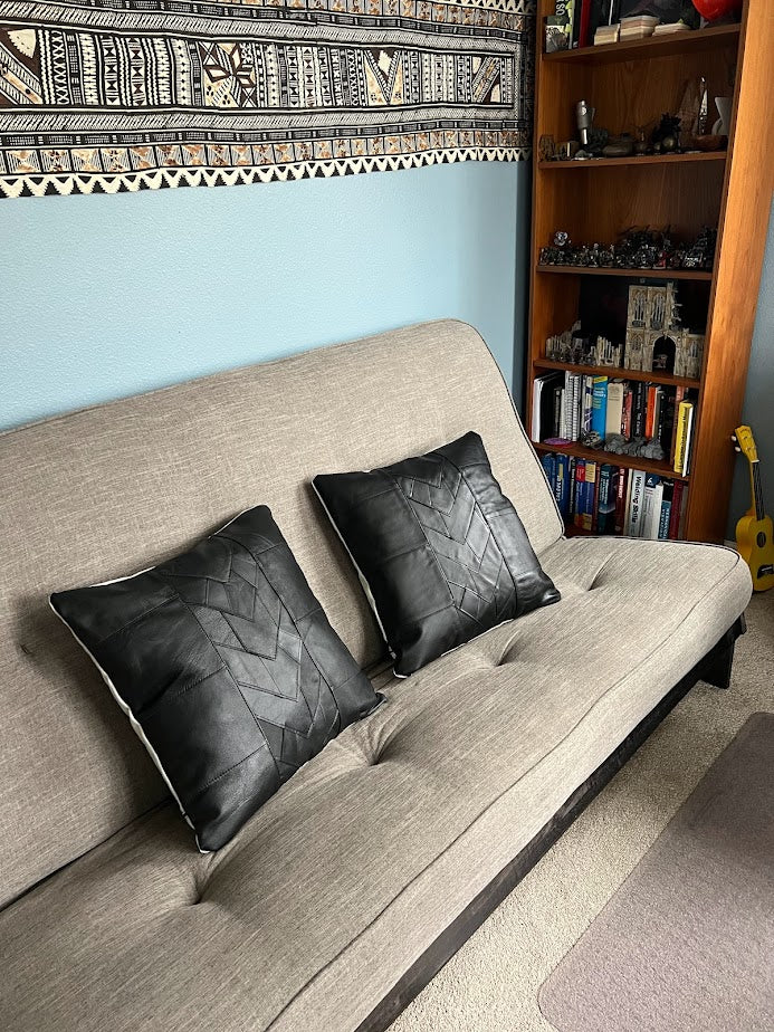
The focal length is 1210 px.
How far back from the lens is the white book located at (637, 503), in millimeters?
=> Looks like 3701 mm.
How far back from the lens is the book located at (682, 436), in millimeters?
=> Looks like 3526 mm.
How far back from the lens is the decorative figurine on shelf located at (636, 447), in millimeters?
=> Looks like 3670 mm.
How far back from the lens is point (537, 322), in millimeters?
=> Looks like 3770 mm.
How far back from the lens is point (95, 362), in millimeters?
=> Looks like 2805 mm.
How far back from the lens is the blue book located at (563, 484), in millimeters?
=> Looks like 3881 mm.
